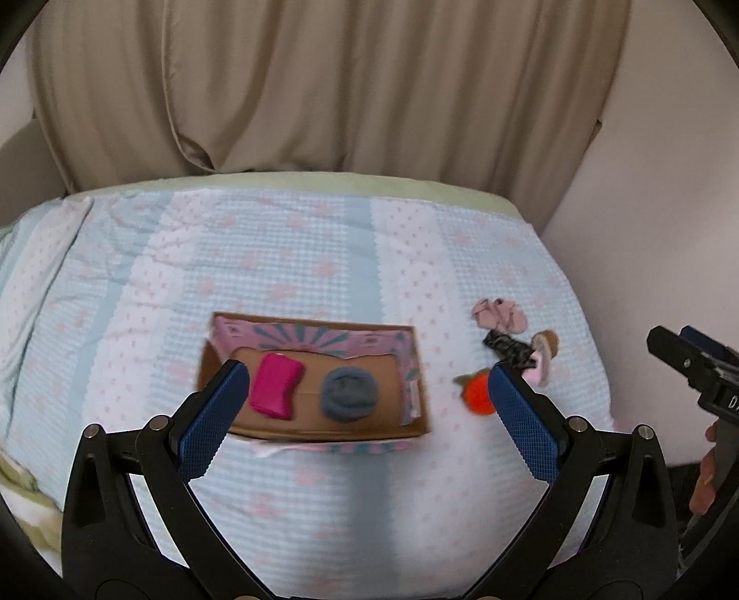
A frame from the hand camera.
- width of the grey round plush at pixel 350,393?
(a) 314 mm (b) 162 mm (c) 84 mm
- c
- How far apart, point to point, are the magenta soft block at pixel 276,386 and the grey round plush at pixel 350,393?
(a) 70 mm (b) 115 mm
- b
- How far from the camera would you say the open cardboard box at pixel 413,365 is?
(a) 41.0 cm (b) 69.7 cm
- a
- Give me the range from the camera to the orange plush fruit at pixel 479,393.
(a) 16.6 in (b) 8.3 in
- a
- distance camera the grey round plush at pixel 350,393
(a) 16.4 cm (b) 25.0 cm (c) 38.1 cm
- c
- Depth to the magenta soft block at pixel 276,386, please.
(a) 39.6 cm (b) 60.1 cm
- a
